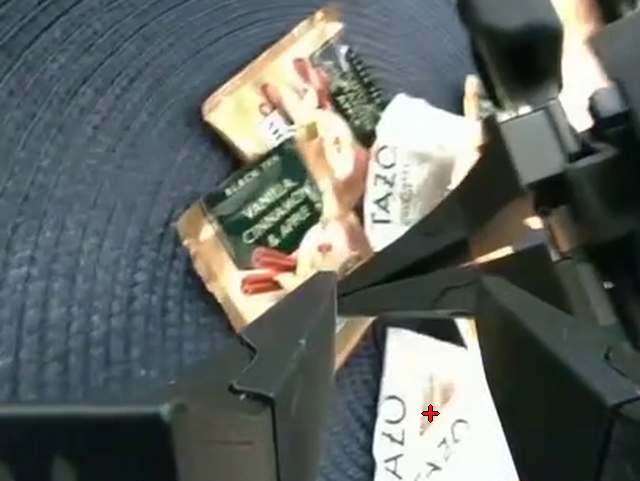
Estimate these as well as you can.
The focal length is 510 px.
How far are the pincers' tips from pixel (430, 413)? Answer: approx. 107 mm
